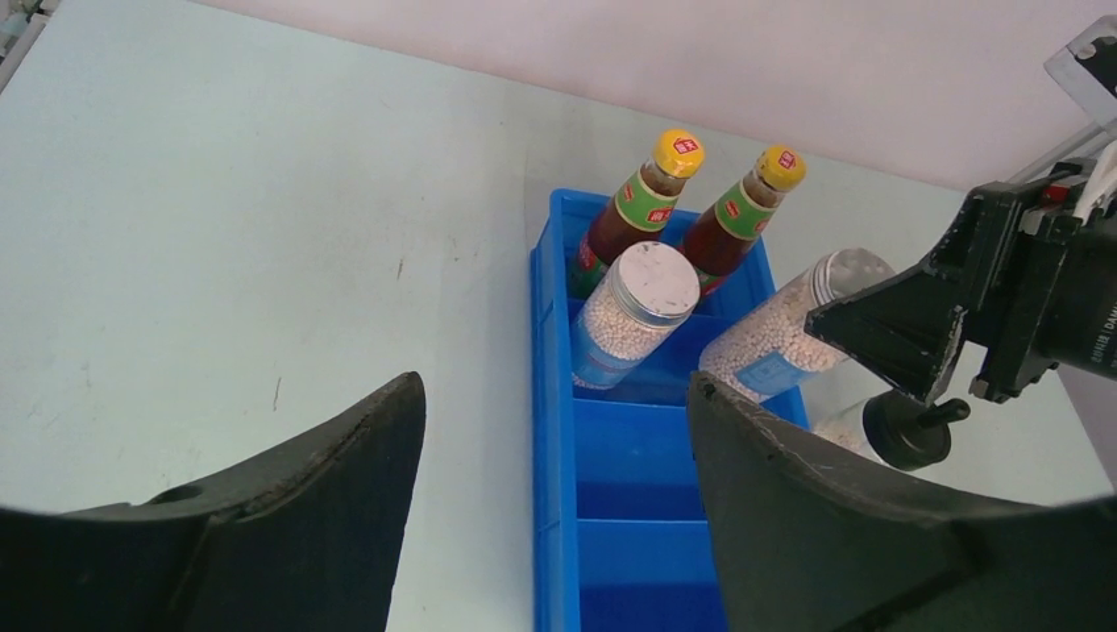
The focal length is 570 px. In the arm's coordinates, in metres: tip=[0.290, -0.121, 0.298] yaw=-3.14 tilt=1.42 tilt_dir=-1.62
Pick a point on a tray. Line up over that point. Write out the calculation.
Tray: pixel (619, 528)
Going straight down, the gripper lands at: (428, 548)
Offset right in the picture ≈ 0.129 m
Offset up in the picture ≈ 0.015 m
Picture right, in the arm's axes = (cos(yaw), sin(yaw)) = (cos(-3.14), sin(-3.14)) = (-1.000, -0.002)
Picture up, in the arm's axes = (-sin(yaw), cos(yaw)) = (0.002, -1.000)
Move = offset right × picture right + offset up × picture up = 0.129 × (-1.000, -0.002) + 0.015 × (0.002, -1.000) = (-0.129, -0.015) m
New position = tip + move = (0.290, -0.121) + (-0.129, -0.015) = (0.161, -0.136) m
Length of the move = √((-0.129)² + (-0.015)²) = 0.130 m
Lined up already (within 0.02 m)? 0.130 ≥ 0.02, so no
